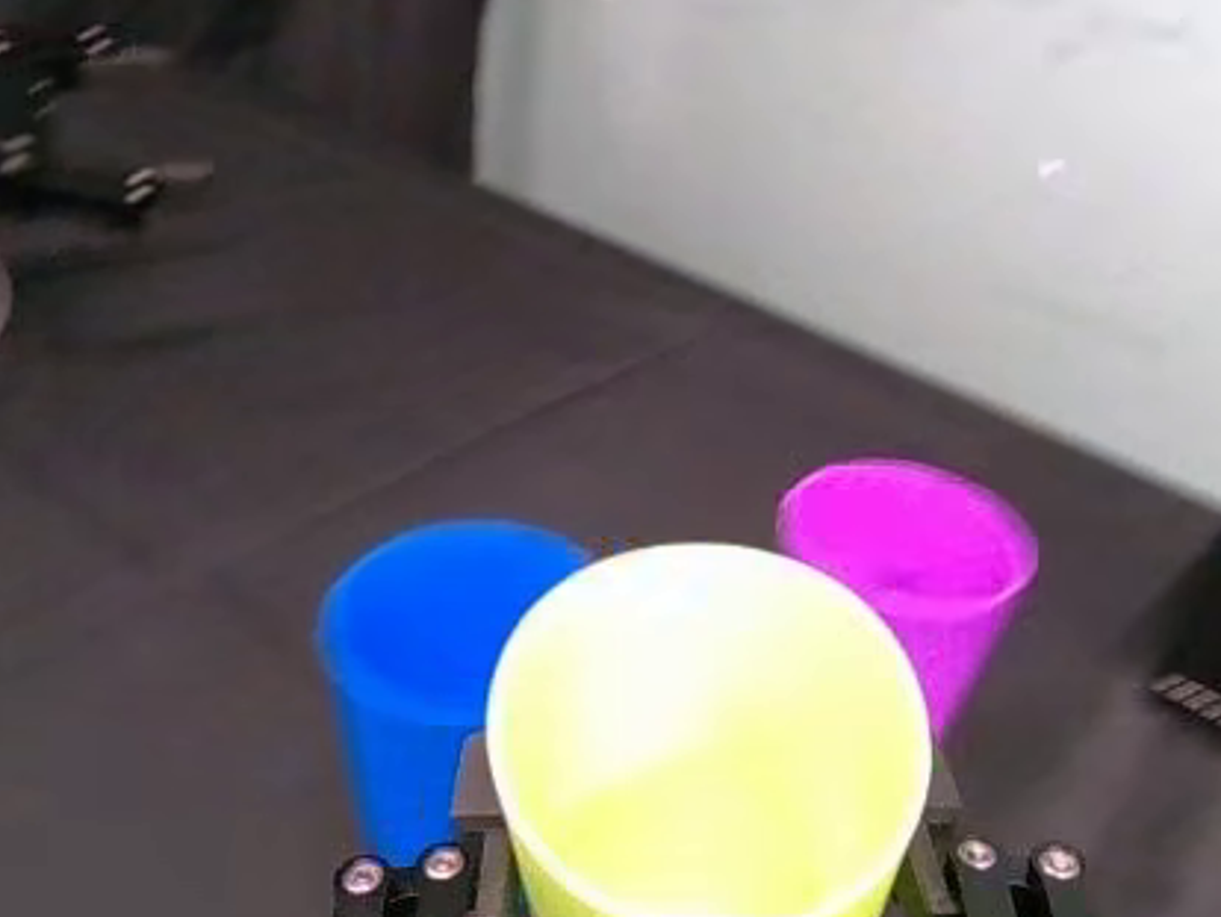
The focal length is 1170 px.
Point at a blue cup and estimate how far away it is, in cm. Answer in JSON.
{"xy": [437, 656], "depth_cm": 29.6}
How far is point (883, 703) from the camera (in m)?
0.165
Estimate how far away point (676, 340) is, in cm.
57.4
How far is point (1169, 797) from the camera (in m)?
0.343
